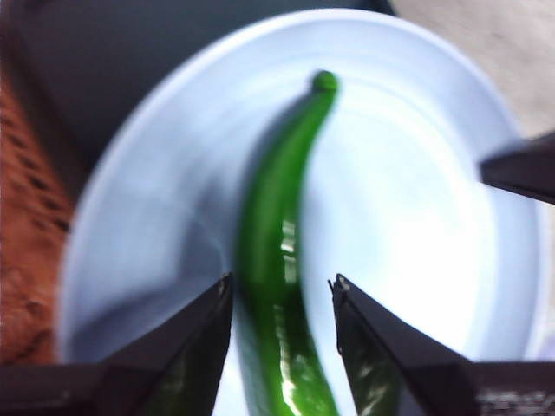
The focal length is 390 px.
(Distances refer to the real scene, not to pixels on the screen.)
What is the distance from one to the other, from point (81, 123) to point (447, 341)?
0.803 feet

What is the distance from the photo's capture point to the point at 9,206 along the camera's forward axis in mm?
187

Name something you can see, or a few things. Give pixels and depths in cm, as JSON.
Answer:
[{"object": "pepper", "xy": [286, 191], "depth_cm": 13.9}]

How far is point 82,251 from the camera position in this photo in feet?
0.40

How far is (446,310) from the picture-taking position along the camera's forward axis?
207mm

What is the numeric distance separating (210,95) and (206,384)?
0.10 meters

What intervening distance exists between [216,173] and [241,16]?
186 mm

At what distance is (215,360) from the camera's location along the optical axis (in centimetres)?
10.8

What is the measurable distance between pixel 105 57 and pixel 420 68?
0.639 ft

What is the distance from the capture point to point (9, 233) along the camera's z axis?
0.20 m

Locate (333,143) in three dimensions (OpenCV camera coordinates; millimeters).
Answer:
(23, -30, 184)

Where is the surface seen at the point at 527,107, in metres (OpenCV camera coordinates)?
(0.239, -0.100, 0.389)

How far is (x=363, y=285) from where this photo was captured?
0.631ft

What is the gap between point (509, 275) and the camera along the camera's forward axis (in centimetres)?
21.3

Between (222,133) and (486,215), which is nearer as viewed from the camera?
(222,133)

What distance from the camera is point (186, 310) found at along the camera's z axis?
0.339 ft

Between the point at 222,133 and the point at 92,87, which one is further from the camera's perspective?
the point at 92,87
